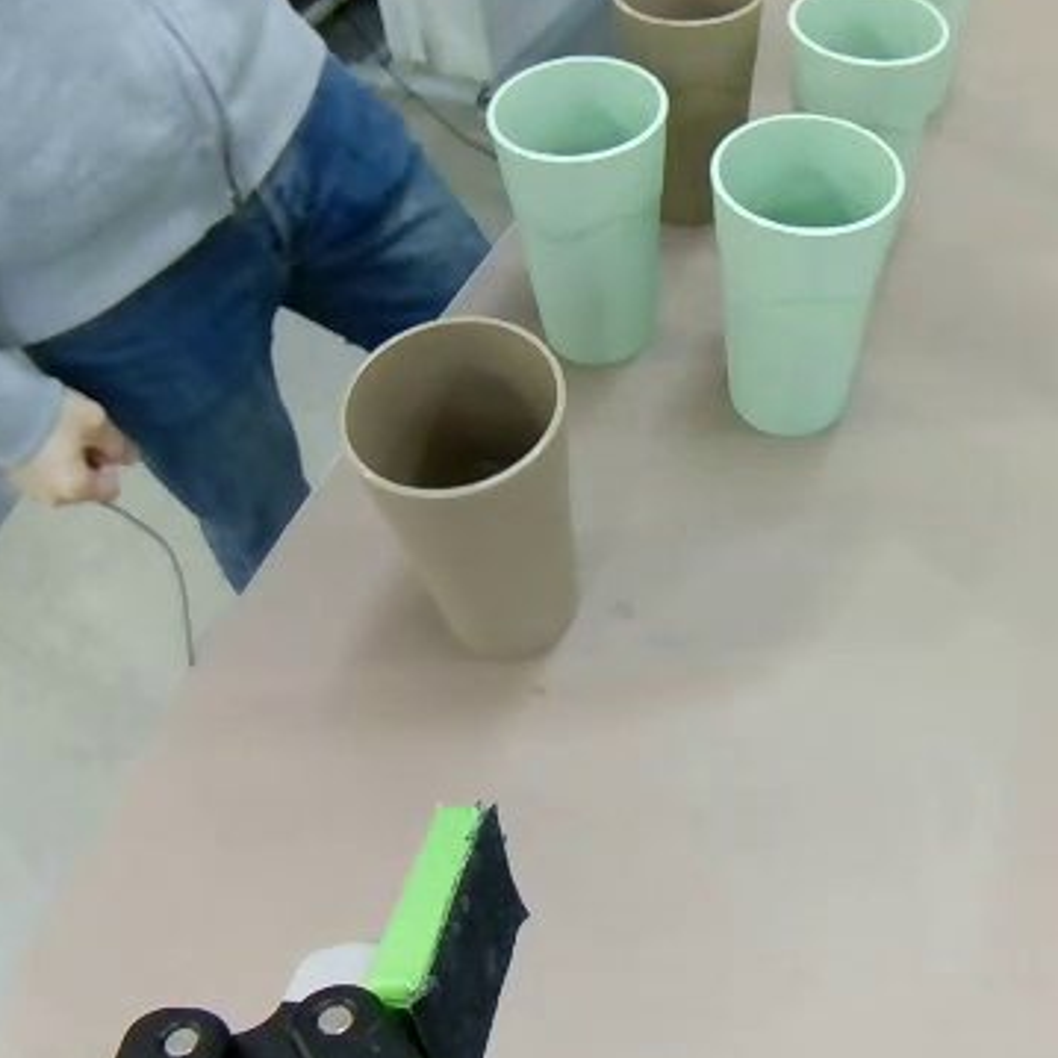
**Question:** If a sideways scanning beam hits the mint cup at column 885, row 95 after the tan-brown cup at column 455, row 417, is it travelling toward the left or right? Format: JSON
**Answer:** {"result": "right"}

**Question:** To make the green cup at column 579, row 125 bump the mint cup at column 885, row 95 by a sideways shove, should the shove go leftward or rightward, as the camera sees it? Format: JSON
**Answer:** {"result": "rightward"}

